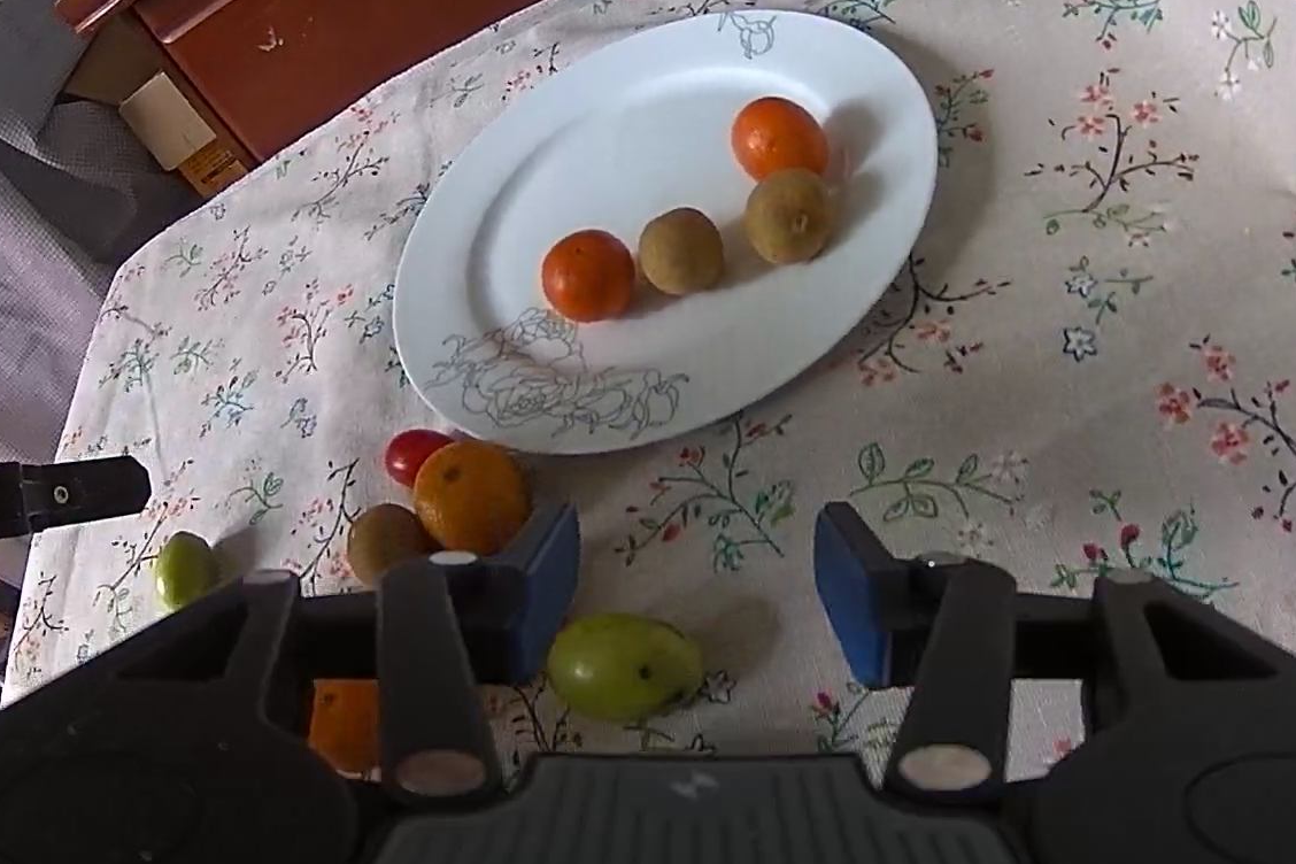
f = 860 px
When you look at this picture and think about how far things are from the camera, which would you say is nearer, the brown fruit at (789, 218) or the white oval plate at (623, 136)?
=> the brown fruit
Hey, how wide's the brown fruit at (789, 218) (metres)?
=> 0.027 metres
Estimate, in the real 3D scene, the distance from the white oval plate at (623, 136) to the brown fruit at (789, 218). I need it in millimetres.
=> 113 millimetres
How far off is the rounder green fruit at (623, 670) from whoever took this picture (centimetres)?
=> 18.2 centimetres
